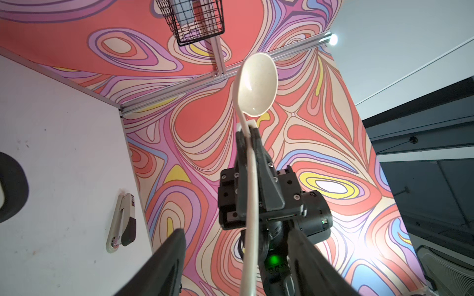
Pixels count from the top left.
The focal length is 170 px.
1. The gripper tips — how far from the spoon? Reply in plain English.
The spoon is located 205 millimeters from the end effector's fingertips.
